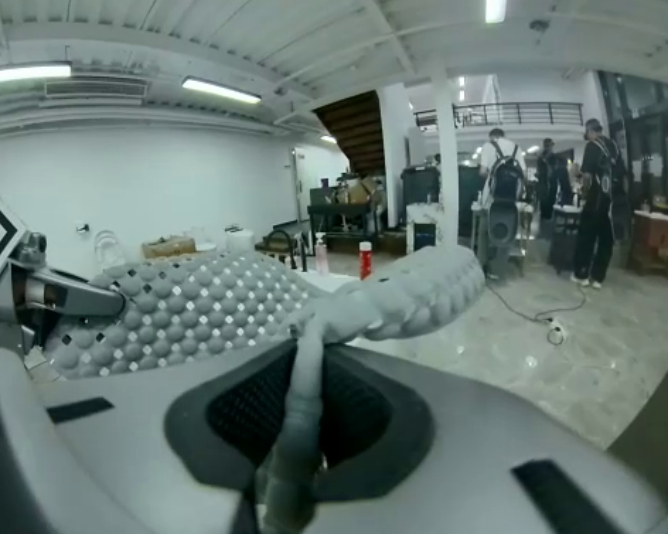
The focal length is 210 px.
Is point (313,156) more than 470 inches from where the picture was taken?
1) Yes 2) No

2) No

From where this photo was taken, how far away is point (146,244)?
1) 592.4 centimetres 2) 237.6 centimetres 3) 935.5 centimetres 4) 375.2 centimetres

2) 237.6 centimetres

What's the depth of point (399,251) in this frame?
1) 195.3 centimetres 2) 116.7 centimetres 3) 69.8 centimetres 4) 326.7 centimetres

4) 326.7 centimetres

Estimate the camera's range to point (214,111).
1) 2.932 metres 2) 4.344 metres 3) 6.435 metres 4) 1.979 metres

1) 2.932 metres

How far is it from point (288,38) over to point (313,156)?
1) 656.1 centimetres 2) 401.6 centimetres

2) 401.6 centimetres

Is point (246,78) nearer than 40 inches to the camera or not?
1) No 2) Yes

1) No

